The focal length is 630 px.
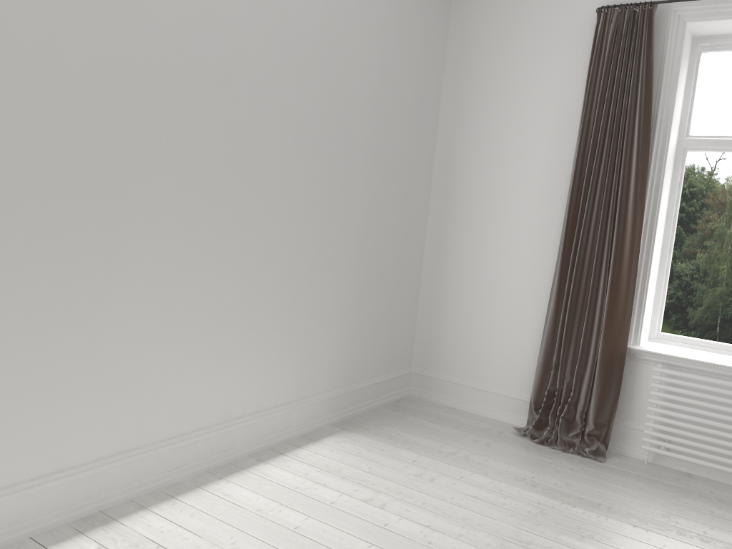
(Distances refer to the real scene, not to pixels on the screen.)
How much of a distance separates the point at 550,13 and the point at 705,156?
1339mm

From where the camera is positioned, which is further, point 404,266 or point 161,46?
point 404,266

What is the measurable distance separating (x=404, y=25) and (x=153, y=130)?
208cm

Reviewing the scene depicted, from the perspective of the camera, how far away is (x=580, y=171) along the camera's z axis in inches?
155

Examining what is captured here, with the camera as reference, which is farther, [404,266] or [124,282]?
[404,266]

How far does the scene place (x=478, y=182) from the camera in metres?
4.41

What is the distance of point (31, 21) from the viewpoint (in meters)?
2.13

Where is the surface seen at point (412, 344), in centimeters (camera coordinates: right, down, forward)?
(35, 52, 471)

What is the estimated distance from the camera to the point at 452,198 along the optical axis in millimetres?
4528

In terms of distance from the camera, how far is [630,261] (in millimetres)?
3756

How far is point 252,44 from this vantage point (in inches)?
117

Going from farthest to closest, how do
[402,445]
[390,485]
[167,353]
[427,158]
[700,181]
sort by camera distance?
[427,158] → [700,181] → [402,445] → [390,485] → [167,353]

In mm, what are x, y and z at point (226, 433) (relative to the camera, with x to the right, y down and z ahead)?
(-698, 795, 3168)

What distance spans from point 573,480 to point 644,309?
1.16m

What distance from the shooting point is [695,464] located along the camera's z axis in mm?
3697

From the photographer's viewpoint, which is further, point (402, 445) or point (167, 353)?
point (402, 445)

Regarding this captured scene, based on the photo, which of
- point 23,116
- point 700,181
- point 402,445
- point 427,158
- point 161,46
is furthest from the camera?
point 427,158

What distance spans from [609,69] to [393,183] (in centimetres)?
148

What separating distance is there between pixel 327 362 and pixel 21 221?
6.66 feet

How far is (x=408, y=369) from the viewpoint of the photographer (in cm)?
469

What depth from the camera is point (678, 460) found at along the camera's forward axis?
12.3ft

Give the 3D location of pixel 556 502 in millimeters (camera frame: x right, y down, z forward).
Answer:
(936, 1122, 3115)

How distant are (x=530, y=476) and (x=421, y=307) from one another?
1599mm
